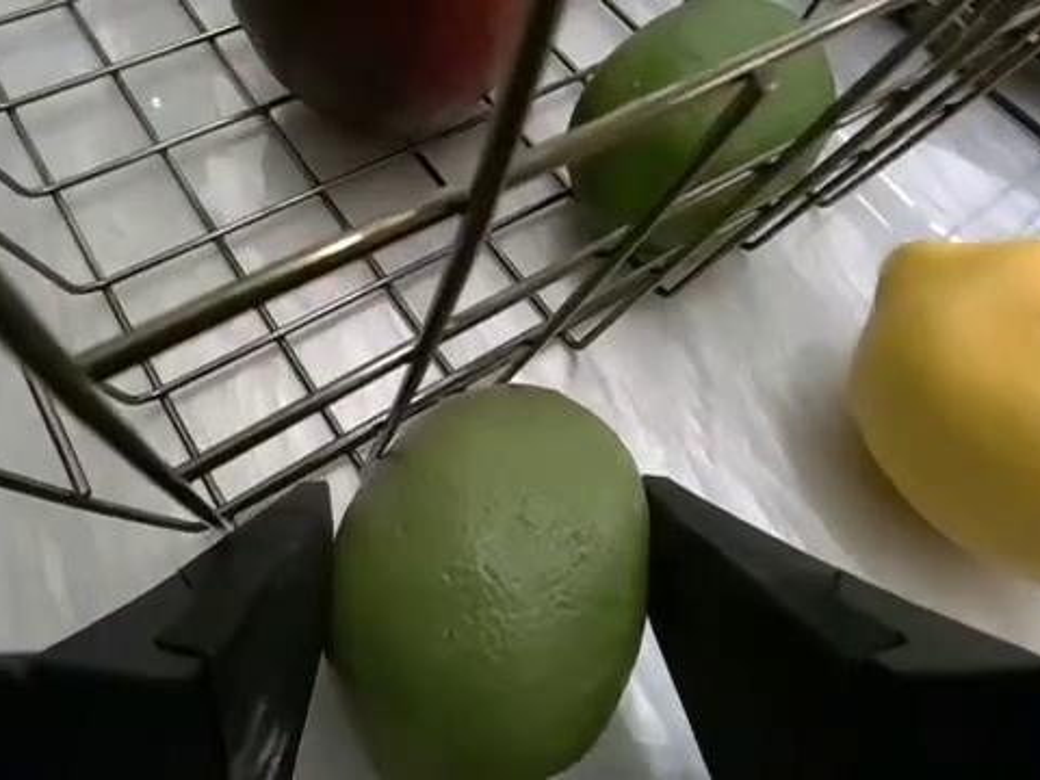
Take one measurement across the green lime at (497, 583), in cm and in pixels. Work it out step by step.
Actual span ≈ 4.2 cm
Edges: (330, 578), (646, 589)
Span in the image = sqrt((646 - 330)^2 + (589 - 578)^2) = 316 px
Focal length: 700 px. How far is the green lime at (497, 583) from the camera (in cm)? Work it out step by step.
Distance = focal length * actual span / span in the image = 700 * 4.2 / 316 = 9.3 cm
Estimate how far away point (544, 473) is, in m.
0.092
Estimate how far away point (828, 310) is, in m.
0.142
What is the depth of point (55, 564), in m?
0.112
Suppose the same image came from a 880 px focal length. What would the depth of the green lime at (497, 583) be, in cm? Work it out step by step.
Distance = focal length * actual span / span in the image = 880 * 4.2 / 316 = 11.7 cm
